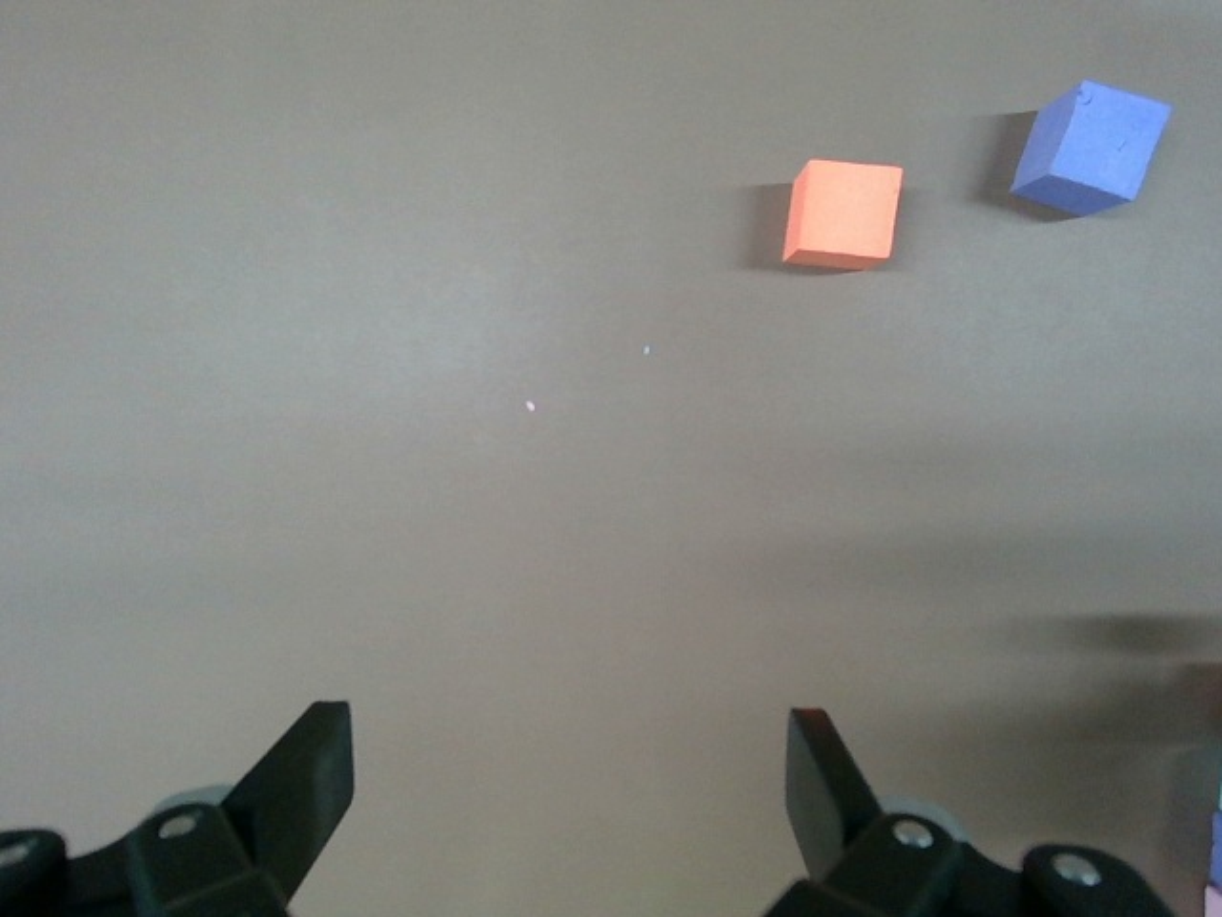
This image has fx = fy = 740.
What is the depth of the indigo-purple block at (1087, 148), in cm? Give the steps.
True size ≈ 8.0 cm
Opposite edges: (1031, 128), (1146, 169)
Size in the image = √((1146 − 1031)² + (169 − 128)²) = 122 px
Distance = focal length × true size / size in the image = 740 × 8.0 / 122 = 48.5 cm
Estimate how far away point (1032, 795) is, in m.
0.600
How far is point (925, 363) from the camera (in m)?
0.562
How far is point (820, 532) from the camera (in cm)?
58.2
